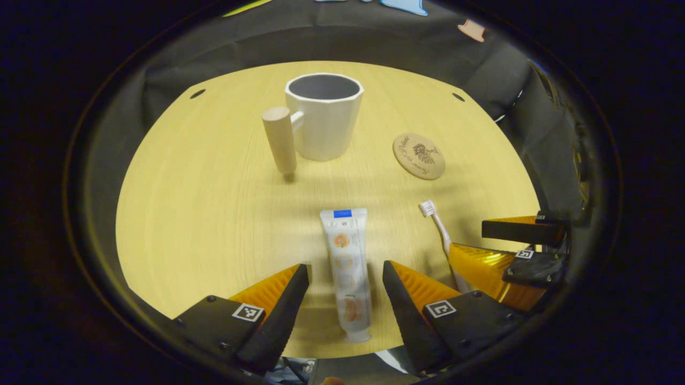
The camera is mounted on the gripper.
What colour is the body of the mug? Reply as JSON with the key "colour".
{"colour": "white"}
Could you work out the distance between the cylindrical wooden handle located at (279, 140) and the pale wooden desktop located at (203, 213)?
Around 15.3 centimetres.
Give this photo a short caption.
Mug and toiletries on a table
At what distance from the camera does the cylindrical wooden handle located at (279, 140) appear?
Around 12.6 centimetres.
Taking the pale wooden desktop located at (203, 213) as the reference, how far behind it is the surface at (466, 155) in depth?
Around 10.5 centimetres deeper.
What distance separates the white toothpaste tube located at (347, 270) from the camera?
Depth: 15.1 centimetres.
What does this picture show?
A gripper is reaching over a light wooden table that holds a white mug with a wooden handle, a round coaster, a tube and a toothbrush.
